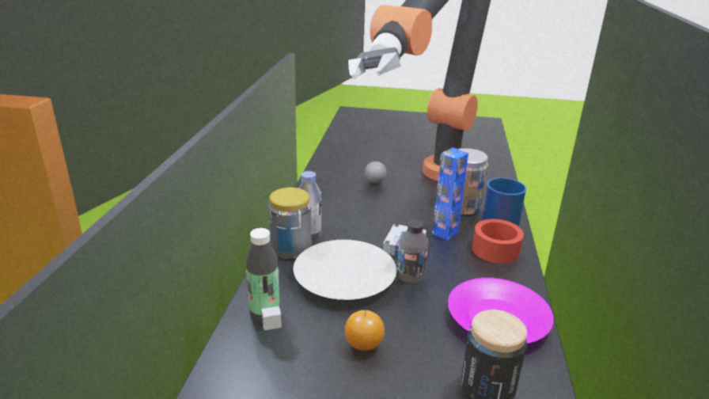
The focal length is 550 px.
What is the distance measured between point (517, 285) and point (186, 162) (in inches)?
28.04

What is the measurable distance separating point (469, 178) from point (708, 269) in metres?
0.492

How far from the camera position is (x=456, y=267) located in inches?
43.75

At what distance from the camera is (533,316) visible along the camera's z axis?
97.0cm

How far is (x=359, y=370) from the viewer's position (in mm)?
856

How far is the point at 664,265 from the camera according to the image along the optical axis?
1165 millimetres

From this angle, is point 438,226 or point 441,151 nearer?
point 438,226

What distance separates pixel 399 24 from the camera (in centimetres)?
111.1

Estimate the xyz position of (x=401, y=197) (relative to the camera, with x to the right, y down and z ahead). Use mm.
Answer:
(119, -5, 1380)

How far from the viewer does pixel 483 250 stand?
113.3 cm

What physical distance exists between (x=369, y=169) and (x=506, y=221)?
0.389m

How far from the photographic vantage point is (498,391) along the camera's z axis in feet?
2.556

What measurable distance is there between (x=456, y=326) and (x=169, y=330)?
1.976 feet

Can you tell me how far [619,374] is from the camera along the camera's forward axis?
1353 mm

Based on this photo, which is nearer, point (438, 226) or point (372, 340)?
point (372, 340)

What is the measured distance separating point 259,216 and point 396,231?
665mm

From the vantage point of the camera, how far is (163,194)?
3.495 feet

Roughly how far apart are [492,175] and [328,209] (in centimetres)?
49.3

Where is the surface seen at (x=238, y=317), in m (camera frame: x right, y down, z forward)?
(-0.203, 0.207, 0.958)

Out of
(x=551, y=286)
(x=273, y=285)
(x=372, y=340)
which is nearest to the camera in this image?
(x=372, y=340)

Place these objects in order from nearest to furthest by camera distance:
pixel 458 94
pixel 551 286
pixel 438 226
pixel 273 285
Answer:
1. pixel 273 285
2. pixel 438 226
3. pixel 458 94
4. pixel 551 286

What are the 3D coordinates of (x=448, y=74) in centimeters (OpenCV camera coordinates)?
(23.8, -31.6, 138.9)

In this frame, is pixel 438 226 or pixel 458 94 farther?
pixel 458 94
